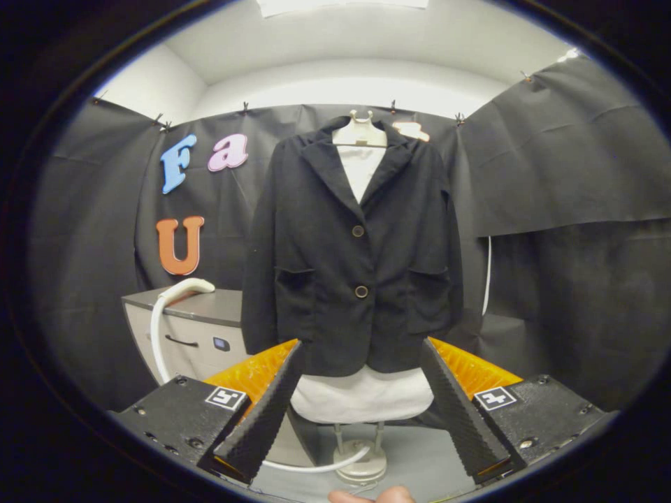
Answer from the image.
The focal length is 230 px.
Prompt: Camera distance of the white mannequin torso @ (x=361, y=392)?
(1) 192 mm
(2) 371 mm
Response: (2)

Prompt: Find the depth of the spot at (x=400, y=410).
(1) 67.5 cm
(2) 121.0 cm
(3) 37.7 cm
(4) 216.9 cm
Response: (3)

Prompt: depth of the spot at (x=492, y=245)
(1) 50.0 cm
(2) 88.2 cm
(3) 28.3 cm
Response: (2)

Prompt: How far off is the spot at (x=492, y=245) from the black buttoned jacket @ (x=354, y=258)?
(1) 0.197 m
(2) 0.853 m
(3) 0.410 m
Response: (2)

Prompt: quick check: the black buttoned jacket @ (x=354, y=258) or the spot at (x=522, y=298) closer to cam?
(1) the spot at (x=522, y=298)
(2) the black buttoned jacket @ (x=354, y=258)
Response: (2)

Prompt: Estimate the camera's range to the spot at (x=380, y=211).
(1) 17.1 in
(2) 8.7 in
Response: (1)

